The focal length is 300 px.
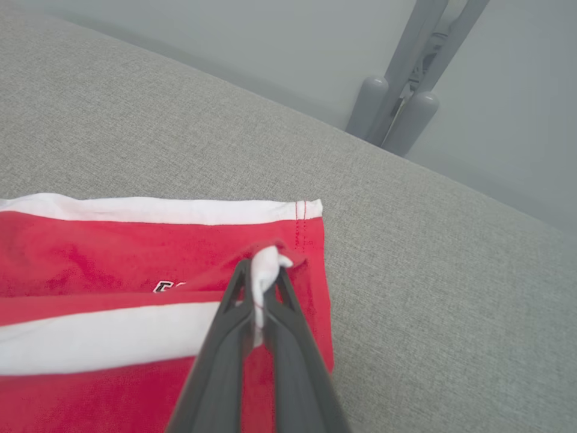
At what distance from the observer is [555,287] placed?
0.212m

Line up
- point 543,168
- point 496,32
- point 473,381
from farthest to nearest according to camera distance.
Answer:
point 543,168 → point 496,32 → point 473,381

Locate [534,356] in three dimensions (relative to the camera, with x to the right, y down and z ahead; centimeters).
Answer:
(14.8, 8.5, 18.4)

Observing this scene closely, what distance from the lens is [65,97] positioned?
0.816 ft

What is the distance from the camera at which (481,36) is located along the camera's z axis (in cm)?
37.8

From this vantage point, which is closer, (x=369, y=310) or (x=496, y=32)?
(x=369, y=310)

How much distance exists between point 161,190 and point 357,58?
1.211 ft

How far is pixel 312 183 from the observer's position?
0.233 metres

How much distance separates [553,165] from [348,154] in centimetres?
37.5

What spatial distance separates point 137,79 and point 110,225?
0.170 meters

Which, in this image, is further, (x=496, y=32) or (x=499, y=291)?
(x=496, y=32)

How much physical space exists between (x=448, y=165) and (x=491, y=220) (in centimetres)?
33.2

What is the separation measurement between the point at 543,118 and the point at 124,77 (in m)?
0.496

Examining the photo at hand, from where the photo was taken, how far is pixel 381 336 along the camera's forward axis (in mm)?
178

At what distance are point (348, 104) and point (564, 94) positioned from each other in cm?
26.6

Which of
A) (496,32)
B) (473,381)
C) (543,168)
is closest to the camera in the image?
(473,381)

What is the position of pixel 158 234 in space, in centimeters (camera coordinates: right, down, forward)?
(-8.2, 1.1, 17.8)

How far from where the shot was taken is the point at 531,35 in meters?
0.354

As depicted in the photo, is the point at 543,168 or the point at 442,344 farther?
the point at 543,168

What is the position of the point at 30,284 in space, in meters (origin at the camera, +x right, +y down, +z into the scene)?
(-0.138, 0.036, 0.141)

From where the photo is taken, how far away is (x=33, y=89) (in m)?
0.250

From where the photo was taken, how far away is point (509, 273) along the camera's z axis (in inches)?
8.39

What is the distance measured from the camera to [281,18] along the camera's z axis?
448 mm
